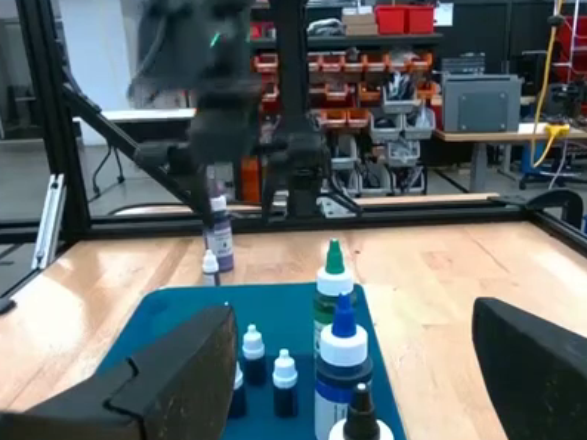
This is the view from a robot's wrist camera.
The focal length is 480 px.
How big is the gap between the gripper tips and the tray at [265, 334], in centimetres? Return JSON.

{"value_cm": 33}

